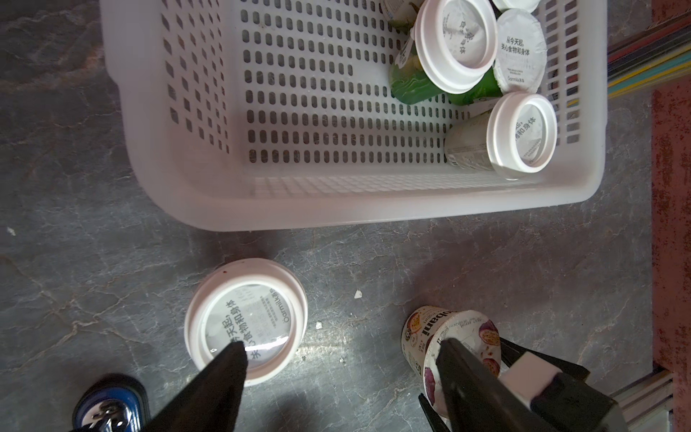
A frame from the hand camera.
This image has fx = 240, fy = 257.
What sideways direction in this view does the small white-lidded cup need to be moved for it to be in line with the gripper?
=> right
Is the pale perforated plastic basket near (337, 209) located more than 1 cm to one side of the gripper's pointing line?
=> yes
If the pale perforated plastic basket near (337, 209) were slid to the small white-lidded cup, which way would it move in the image, down or up?
=> down
